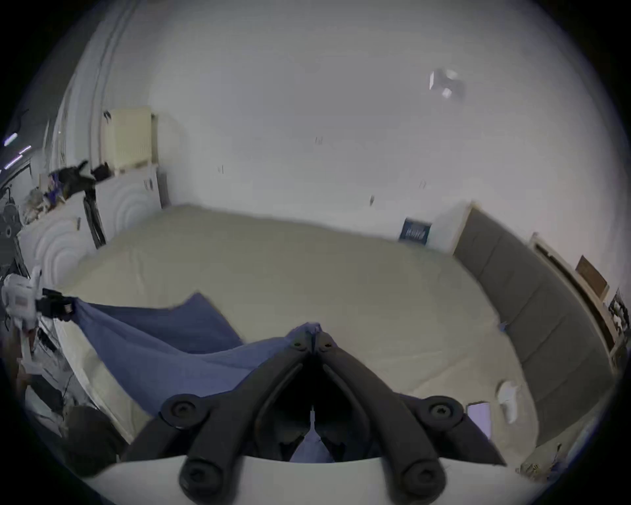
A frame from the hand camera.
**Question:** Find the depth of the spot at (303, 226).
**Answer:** about 45.2 inches

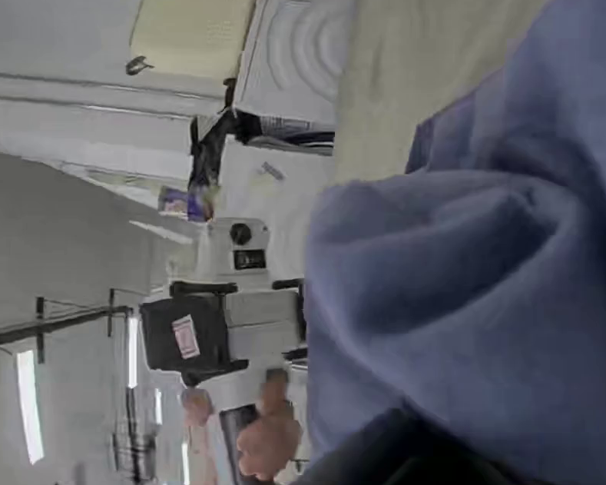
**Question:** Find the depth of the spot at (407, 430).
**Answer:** about 3.3 inches

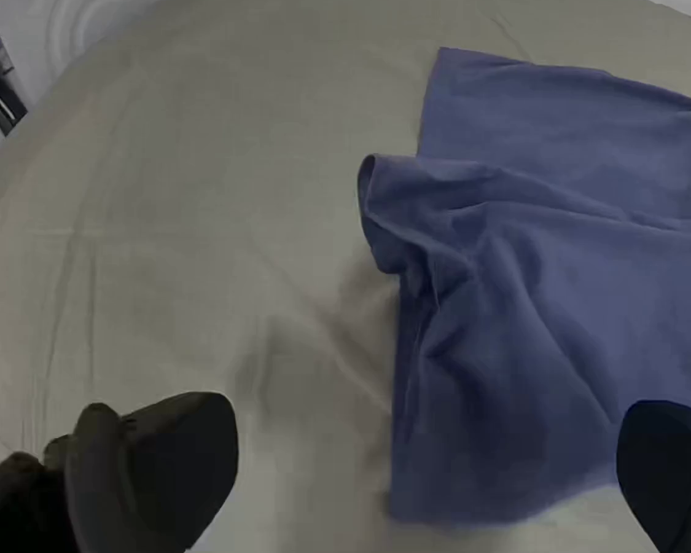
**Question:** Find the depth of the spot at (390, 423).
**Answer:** about 5.5 inches

